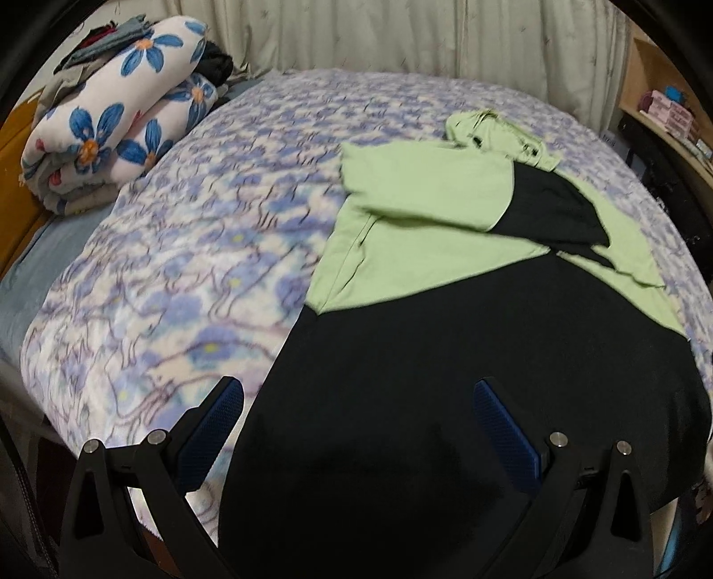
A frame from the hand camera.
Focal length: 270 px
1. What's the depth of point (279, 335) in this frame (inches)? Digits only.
8.8
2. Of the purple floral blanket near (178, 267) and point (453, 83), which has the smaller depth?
purple floral blanket near (178, 267)
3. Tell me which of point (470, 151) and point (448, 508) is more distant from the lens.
point (470, 151)
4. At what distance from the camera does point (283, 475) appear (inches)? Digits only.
5.5
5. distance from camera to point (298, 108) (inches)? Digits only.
22.8
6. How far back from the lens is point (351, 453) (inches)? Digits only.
6.0
